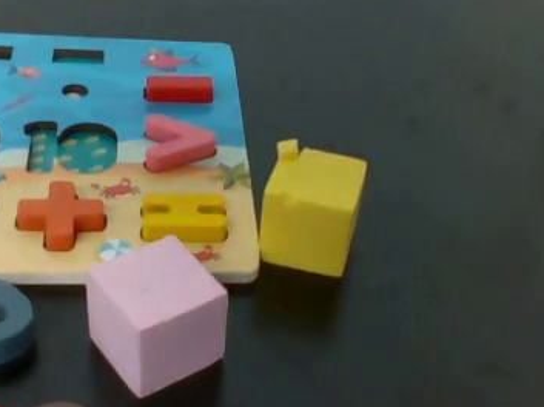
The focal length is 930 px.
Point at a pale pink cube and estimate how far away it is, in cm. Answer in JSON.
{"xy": [159, 307], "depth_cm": 26.8}
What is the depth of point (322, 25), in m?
0.480
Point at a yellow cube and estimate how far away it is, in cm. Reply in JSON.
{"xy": [313, 191], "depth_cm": 31.9}
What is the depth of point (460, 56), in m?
0.468
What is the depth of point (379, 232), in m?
0.352
